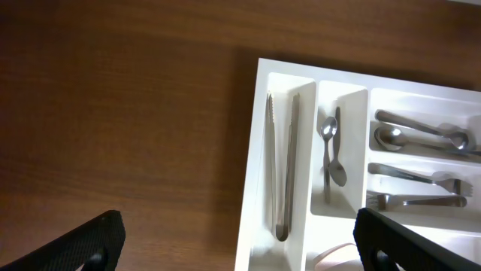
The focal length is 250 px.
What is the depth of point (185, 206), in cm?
37.6
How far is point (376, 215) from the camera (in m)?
0.08
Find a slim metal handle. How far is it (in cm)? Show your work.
Location: (385, 117)
Endpoints: (375, 114), (437, 129)
Apparent span = sqrt((437 - 375)**2 + (129 - 114)**2) = 64 px
Actual span ~ 11.3 cm
Depth = focal length * actual span / apparent span = 250 * 11.3 / 64 = 44.1 cm
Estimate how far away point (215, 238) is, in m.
0.37
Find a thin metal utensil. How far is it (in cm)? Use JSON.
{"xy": [456, 187], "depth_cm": 41.0}
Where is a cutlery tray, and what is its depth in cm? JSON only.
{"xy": [443, 106], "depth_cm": 40.4}
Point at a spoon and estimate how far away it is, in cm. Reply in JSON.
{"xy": [329, 125], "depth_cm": 40.1}
